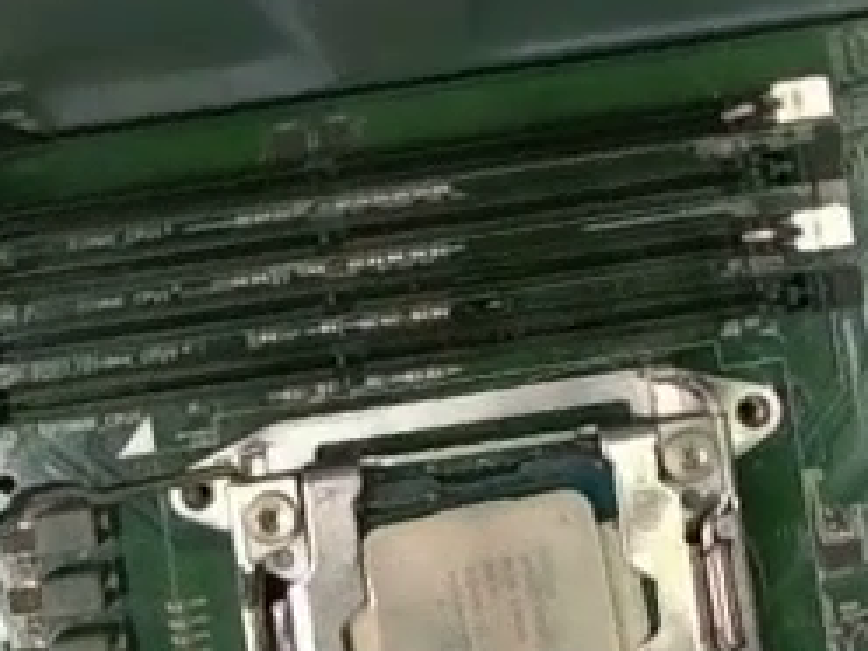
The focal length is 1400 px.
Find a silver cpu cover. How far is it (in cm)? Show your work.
Position in the image: (600, 561)
Edge pixels: (250, 647), (748, 573)
Apparent span = sqrt((748 - 250)^2 + (647 - 573)^2) = 503 px
Real span ≈ 8.2 cm
Depth = focal length * real span / apparent span = 1400 * 8.2 / 503 = 22.8 cm
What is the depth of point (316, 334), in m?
0.234
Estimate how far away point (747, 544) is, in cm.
23.0
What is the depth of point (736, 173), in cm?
23.2
